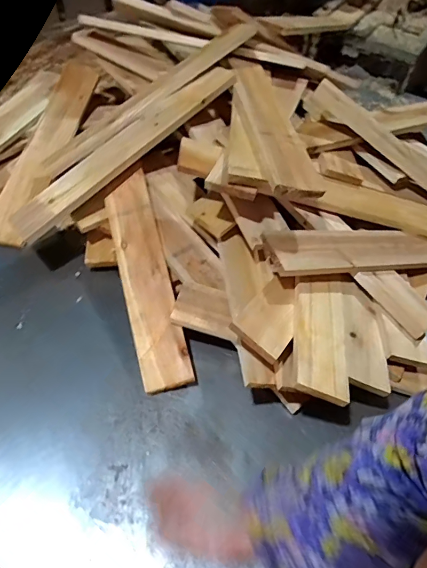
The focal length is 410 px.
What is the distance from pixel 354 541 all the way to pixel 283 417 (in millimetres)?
250

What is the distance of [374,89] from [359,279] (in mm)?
881

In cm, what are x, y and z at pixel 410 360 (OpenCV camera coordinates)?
(30.1, 11.8, 61.3)

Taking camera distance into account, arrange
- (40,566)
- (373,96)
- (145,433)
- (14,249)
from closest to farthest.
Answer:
(40,566)
(145,433)
(14,249)
(373,96)

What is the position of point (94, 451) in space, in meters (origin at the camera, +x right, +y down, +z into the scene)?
(-0.171, 0.241, 0.577)

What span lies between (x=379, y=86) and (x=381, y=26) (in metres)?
0.195

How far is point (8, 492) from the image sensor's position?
544mm

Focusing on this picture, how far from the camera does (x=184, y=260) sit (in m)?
0.727

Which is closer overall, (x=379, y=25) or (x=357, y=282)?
(x=357, y=282)

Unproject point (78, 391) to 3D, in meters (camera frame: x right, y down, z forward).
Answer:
(-0.210, 0.169, 0.632)

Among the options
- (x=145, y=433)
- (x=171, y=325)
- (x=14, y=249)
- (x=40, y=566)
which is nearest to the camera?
(x=40, y=566)

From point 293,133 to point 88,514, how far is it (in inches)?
25.88

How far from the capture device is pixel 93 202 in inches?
29.07

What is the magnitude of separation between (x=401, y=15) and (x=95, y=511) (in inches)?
62.61

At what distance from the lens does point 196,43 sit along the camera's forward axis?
3.071 feet

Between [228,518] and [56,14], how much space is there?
2.235m

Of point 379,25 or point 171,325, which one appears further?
point 379,25

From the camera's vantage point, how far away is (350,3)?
1.325m

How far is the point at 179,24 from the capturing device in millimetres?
922

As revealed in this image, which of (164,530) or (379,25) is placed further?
(379,25)

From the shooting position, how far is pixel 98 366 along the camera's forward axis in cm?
66.0

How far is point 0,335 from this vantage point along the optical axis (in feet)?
2.234

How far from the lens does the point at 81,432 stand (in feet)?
1.943
